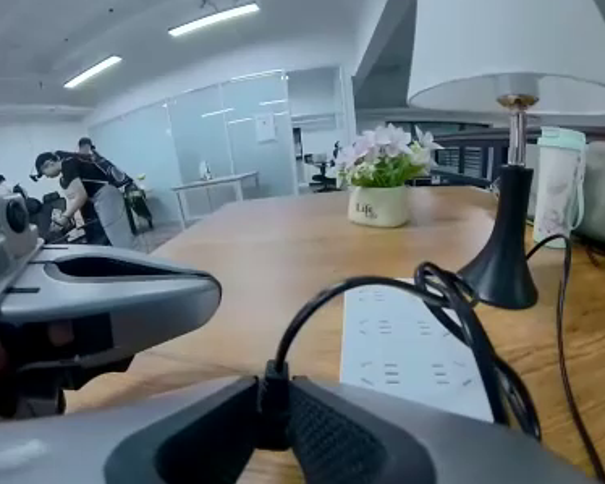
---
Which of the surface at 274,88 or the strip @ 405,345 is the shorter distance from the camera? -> The strip @ 405,345 is nearer.
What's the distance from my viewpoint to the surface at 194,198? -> 3.85 m from the camera.
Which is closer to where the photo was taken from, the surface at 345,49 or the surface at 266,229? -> The surface at 266,229, I think.
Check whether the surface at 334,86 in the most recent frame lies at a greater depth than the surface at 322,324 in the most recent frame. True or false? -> true
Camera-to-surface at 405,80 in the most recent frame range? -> I'd estimate 4.81 m.
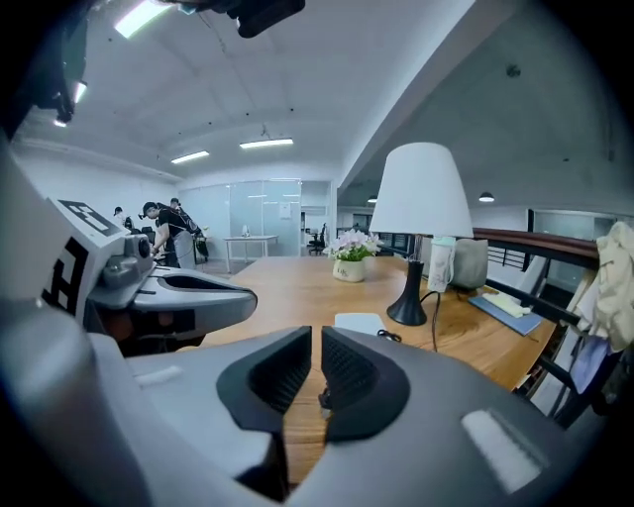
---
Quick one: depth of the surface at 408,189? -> Its depth is about 0.21 m.
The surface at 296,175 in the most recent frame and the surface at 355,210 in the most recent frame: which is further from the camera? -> Farther: the surface at 355,210 in the most recent frame
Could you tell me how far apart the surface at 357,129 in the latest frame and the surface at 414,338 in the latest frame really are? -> Looks like 3.06 m.
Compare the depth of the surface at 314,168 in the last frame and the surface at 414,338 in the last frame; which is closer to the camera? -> the surface at 414,338 in the last frame
